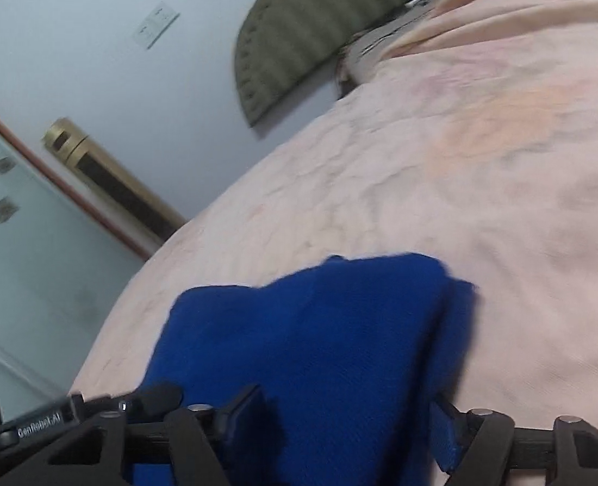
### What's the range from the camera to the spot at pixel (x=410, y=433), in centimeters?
11.9 cm.

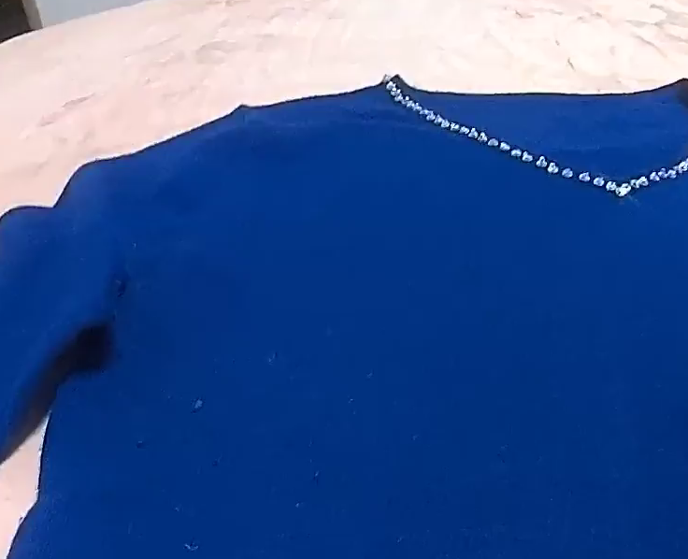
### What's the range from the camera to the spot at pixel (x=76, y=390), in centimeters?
22.1 cm.

